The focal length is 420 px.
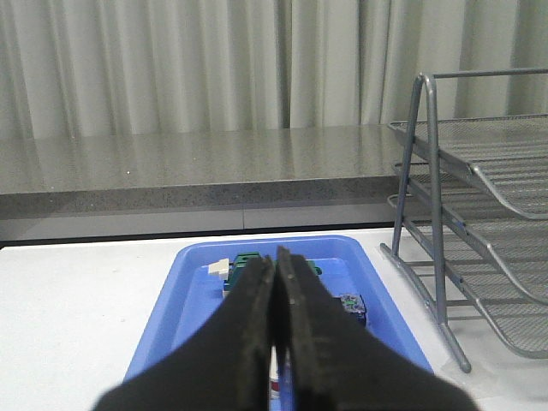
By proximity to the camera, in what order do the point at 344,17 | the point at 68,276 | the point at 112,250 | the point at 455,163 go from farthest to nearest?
the point at 344,17 → the point at 112,250 → the point at 68,276 → the point at 455,163

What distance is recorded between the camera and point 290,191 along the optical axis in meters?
0.718

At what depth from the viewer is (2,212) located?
28.19 inches

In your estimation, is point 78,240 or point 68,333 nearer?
point 68,333

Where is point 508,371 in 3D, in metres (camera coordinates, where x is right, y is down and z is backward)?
(0.219, 0.173, -0.396)

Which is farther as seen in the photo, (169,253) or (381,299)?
(169,253)

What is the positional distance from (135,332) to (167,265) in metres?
0.164

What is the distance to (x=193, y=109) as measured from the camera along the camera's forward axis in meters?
1.287

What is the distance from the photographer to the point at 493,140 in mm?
629

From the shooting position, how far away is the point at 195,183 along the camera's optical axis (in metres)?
0.716

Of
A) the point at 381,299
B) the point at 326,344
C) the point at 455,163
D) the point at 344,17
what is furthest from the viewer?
the point at 344,17

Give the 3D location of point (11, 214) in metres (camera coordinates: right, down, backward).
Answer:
(-0.446, 0.047, -0.718)

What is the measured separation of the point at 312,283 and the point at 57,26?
1358 millimetres

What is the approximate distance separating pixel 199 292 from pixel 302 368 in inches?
19.67

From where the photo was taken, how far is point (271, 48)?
1.226m

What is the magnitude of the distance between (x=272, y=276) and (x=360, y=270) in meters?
0.458

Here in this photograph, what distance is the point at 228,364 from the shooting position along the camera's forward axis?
6.7 cm

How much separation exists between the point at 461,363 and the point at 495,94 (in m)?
1.130

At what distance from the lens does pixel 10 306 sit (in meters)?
0.541

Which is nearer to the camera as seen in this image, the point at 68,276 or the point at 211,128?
the point at 68,276

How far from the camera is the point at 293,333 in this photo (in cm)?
8.2

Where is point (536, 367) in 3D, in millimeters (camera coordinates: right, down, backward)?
(247, 171, -398)

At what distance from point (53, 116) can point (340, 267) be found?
1065 mm
